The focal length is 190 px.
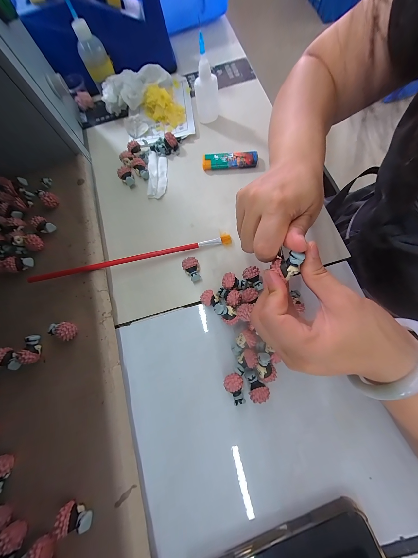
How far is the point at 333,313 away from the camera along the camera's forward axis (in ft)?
0.421

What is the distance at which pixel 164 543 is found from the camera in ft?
0.577

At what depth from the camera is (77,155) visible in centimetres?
28.6

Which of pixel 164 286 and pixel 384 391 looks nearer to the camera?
pixel 384 391

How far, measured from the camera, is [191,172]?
28.8 centimetres

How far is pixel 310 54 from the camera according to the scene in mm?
238

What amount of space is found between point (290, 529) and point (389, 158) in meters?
0.410

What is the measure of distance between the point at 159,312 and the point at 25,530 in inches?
8.70

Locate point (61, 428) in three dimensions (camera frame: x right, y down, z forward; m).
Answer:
(-0.149, 0.151, 0.194)

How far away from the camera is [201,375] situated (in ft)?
0.697

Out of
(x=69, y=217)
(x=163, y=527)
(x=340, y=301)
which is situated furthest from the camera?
(x=69, y=217)

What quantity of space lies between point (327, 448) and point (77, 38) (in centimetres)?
58.5

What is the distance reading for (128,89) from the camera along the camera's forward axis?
30.0 cm

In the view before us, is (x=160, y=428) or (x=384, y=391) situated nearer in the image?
(x=384, y=391)

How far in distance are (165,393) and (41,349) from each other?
150 mm

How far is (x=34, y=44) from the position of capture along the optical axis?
0.789ft

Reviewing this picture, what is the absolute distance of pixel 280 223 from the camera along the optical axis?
5.57 inches

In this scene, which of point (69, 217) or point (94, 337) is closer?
point (94, 337)

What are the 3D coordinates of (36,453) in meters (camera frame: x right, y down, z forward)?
(-0.172, 0.174, 0.192)

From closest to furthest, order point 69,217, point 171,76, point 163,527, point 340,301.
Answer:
point 340,301
point 163,527
point 69,217
point 171,76

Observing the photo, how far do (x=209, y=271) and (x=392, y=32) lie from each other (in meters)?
0.285

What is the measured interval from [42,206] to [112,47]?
11.68 inches

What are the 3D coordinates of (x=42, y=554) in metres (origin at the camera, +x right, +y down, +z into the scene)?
(-0.139, 0.230, 0.160)
